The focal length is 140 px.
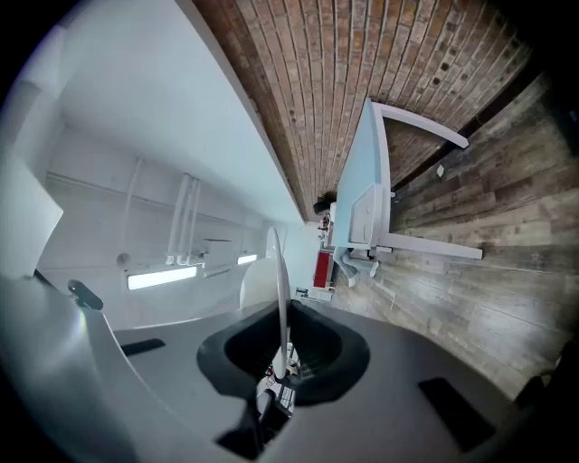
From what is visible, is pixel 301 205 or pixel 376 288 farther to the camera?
pixel 301 205

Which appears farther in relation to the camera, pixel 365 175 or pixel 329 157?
pixel 329 157

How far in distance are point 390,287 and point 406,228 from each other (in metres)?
0.69

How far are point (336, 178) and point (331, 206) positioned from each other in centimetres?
48.4

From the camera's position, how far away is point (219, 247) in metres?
2.56

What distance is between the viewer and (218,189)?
2.25 meters

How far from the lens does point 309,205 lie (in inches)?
117.22

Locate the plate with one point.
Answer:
(282, 297)

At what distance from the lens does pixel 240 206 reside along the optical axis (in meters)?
3.52

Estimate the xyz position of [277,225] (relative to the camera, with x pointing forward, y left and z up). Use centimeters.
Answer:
(546.4, 47.0, 36.0)

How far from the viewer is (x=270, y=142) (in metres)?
1.09

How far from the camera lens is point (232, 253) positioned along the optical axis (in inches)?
124.72

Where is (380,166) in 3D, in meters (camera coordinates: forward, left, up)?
(0.472, -0.382, 0.284)

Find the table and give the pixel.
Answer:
[362, 203]

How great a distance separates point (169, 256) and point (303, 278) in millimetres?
4398

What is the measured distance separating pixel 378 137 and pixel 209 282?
3.96 metres

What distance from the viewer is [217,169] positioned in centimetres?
146.1

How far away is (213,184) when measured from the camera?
2.01 m
